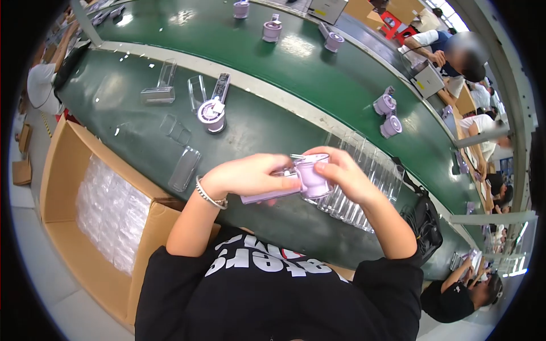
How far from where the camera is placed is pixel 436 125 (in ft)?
1.875

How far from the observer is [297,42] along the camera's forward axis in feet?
1.533

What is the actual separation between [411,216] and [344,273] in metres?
0.292

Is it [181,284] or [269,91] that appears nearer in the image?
[181,284]

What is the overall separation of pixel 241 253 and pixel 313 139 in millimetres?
307

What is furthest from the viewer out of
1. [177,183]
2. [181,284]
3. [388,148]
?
[388,148]

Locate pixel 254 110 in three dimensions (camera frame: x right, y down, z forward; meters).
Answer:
(-0.053, -0.145, 0.399)

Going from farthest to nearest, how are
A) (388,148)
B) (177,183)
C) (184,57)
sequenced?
(388,148) → (184,57) → (177,183)

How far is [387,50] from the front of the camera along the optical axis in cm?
58.9

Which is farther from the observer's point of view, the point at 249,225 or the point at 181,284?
the point at 249,225

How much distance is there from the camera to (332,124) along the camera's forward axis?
0.431 metres

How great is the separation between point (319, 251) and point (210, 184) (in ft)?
1.055

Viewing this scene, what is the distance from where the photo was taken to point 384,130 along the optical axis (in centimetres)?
45.9

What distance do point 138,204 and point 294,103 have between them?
558 millimetres

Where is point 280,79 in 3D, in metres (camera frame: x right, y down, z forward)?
(0.012, -0.260, 0.446)

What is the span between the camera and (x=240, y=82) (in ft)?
1.342

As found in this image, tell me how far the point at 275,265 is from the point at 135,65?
2.216ft

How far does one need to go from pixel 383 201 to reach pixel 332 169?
0.372 ft

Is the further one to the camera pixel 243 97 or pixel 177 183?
pixel 243 97

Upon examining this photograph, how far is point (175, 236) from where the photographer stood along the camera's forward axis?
0.245 meters

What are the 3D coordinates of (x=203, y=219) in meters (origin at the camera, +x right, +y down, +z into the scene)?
(-0.112, 0.075, 0.248)

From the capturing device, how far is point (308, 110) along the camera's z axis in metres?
0.426

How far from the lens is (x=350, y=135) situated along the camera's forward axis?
1.360 feet
